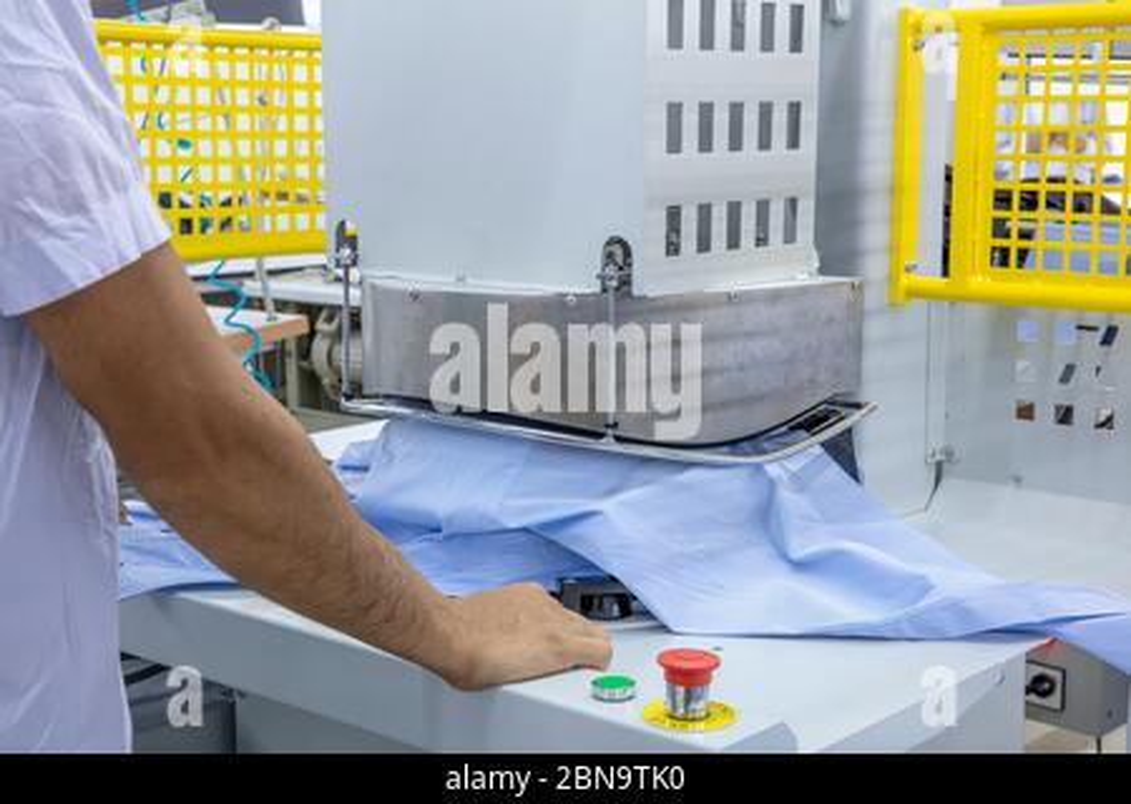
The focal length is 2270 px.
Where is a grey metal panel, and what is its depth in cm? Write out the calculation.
Pixel: (735, 332)
Endpoints: (363, 327), (855, 358)
Apparent size = sqrt((855 - 363)^2 + (358 - 327)^2) = 493 px
Actual size ≈ 47.7 cm
Distance = focal length * actual size / apparent size = 2270 * 47.7 / 493 = 219.6 cm
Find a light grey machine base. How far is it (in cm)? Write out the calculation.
Pixel: (559, 712)
Endpoints: (121, 636), (1019, 712)
Apparent size = sqrt((1019 - 121)^2 + (712 - 636)^2) = 901 px
Actual size ≈ 78.5 cm
Distance = focal length * actual size / apparent size = 2270 * 78.5 / 901 = 197.8 cm
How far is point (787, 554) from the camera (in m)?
2.15
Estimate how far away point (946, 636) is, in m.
2.04
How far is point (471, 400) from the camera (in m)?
2.18
